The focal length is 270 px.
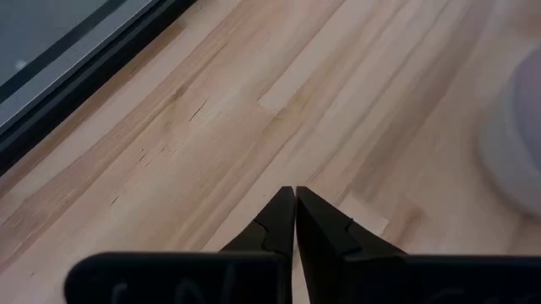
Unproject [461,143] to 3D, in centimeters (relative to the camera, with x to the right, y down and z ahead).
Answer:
(17.9, -1.0, 25.7)

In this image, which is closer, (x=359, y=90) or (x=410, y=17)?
(x=359, y=90)

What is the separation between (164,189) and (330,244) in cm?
19.9

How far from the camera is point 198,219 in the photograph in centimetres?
22.6

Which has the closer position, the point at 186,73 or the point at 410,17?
the point at 186,73

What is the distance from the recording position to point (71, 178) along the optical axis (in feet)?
0.759

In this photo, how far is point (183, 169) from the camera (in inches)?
9.38

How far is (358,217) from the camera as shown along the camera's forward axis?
0.233 meters

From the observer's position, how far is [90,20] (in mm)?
271

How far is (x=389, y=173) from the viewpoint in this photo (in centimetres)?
24.5

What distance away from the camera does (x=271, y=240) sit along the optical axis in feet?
0.210

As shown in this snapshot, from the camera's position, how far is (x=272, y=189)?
0.776 ft

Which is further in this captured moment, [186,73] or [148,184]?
[186,73]

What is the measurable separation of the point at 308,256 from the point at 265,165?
0.162 meters

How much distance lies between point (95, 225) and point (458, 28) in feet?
1.340

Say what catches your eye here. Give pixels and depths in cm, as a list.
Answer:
- rail (76, 80): 24.5 cm

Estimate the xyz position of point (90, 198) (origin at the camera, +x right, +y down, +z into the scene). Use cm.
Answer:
(-15.3, 3.6, 22.7)

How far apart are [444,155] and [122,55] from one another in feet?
1.044
